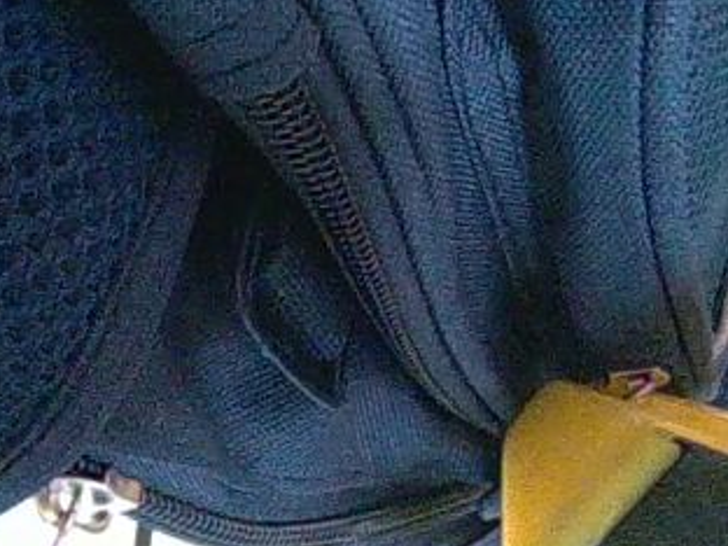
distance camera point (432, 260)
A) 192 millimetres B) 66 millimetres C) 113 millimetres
C
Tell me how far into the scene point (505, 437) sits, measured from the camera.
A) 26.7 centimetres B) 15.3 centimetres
B
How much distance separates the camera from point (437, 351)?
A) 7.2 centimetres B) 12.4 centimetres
B
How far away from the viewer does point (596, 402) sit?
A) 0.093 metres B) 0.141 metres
B
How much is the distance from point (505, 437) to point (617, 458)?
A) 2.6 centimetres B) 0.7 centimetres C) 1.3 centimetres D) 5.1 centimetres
A
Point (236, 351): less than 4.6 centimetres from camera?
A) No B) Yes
A
